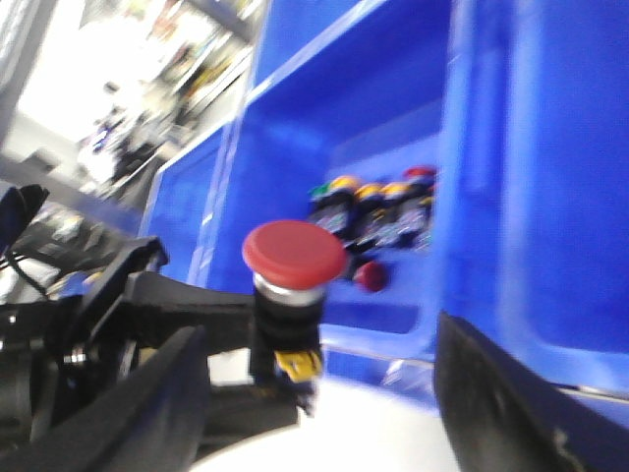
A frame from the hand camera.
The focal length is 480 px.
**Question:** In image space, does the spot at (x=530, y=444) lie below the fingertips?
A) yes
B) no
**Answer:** A

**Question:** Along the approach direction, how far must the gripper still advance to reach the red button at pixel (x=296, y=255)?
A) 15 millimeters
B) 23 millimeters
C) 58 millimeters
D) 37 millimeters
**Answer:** C

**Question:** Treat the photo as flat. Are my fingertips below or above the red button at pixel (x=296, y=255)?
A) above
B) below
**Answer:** B

